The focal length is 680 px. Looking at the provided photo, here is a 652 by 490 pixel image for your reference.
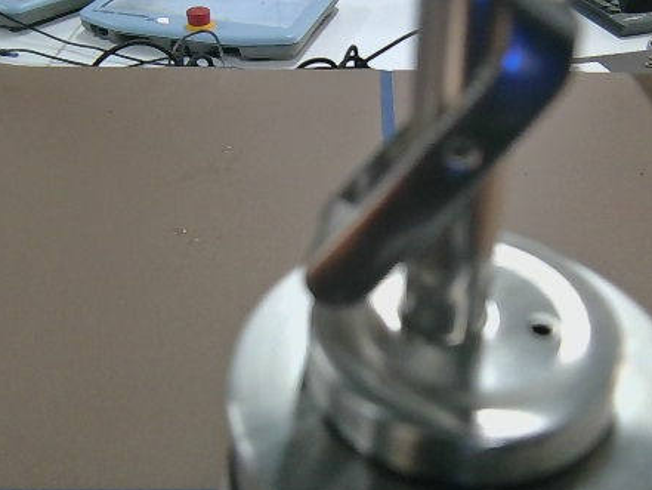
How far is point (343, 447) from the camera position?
0.154 m

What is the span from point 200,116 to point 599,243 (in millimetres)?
304

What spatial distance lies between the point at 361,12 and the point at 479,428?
2.910ft

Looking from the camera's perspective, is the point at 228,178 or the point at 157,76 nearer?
the point at 228,178

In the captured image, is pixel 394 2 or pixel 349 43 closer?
pixel 349 43

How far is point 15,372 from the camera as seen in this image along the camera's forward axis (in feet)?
1.100

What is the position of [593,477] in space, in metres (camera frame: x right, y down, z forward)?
(0.058, 0.050, 0.147)

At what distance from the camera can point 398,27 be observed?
0.905 metres

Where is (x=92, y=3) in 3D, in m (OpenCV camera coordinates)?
(-0.302, -0.313, 0.894)

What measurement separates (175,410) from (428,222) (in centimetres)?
22.4

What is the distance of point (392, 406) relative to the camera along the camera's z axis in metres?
0.143

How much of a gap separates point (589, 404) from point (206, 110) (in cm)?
44.3

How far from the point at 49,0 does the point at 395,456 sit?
0.924m

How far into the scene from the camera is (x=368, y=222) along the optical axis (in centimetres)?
12.9

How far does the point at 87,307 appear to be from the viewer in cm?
37.0

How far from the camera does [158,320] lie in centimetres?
36.2

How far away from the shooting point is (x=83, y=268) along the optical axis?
39.3 cm

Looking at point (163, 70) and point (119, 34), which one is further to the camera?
point (119, 34)

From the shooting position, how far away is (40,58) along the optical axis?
2.737 ft

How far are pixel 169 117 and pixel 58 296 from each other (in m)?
0.196

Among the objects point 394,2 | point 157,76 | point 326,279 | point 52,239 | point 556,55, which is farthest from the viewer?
point 394,2

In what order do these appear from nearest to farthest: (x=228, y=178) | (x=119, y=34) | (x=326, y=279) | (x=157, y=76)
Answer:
1. (x=326, y=279)
2. (x=228, y=178)
3. (x=157, y=76)
4. (x=119, y=34)

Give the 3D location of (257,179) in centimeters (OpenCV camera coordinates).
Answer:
(-4.6, -4.4, 46.1)
